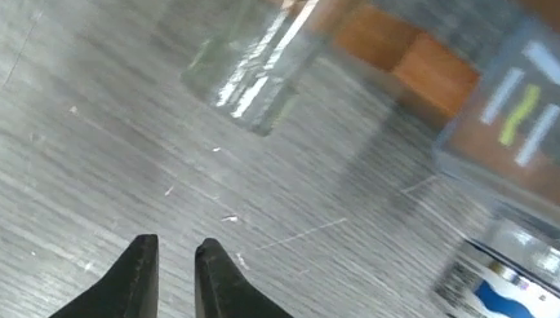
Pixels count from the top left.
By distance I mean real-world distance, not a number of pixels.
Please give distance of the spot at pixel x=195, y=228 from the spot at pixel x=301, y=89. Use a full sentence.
The direct distance between the spot at pixel x=195, y=228 and the spot at pixel x=301, y=89 works out to 6.2 cm.
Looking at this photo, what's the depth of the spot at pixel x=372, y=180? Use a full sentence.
The spot at pixel x=372, y=180 lies at roughly 22.1 cm from the camera.
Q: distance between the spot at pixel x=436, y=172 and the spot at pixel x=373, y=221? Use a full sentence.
A string stretched from the spot at pixel x=436, y=172 to the spot at pixel x=373, y=221 would measure 3.1 cm.
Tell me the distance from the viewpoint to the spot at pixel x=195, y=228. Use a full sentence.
The photo places the spot at pixel x=195, y=228 at a depth of 20.1 cm.
